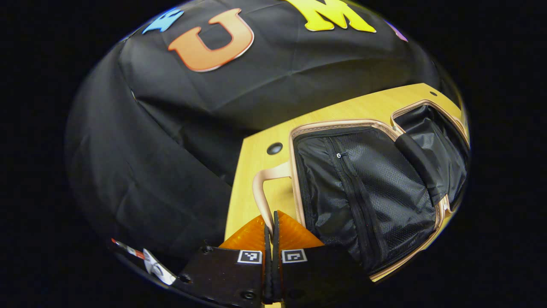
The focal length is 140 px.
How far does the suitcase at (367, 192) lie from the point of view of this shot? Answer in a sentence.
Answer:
The distance between the camera and the suitcase at (367, 192) comes out to 6.3 inches.
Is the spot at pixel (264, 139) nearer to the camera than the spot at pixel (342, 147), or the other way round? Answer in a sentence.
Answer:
Depth-wise, of the spot at pixel (342, 147) and the spot at pixel (264, 139), the nearer is the spot at pixel (342, 147).
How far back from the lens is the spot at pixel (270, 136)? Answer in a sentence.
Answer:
The camera is separated from the spot at pixel (270, 136) by 18.1 inches.
